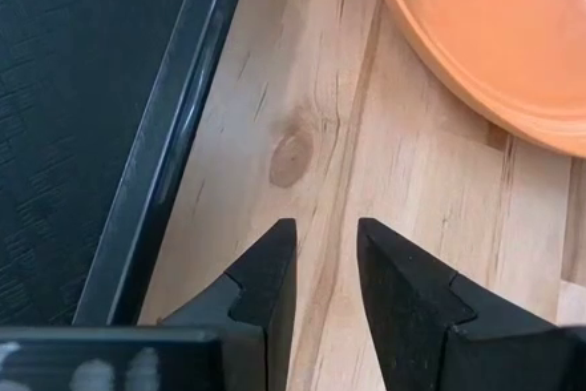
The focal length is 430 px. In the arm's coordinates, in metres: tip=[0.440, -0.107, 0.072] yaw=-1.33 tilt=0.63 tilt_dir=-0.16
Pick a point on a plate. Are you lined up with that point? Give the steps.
Plate: pixel (553, 12)
Going straight down, the gripper lands at: (269, 250)
Gap right in the picture ≈ 0.172 m
Gap up in the picture ≈ 0.139 m
Picture right, in the arm's axes = (cos(yaw), sin(yaw)) = (cos(-1.33), sin(-1.33)) = (0.238, -0.971)
Picture up, in the arm's axes = (-sin(yaw), cos(yaw)) = (0.971, 0.238)
Move = gap right * picture right + gap up * picture up = 0.172 * (0.238, -0.971) + 0.139 * (0.971, 0.238) = (0.176, -0.134) m
New position = tip + move = (0.440, -0.107) + (0.176, -0.134) = (0.616, -0.241) m
Distance to move = sqrt(0.176^2 + (-0.134)^2) = 0.221 m
Lined up (within 0.02 m)? 0.221 >= 0.02, so no
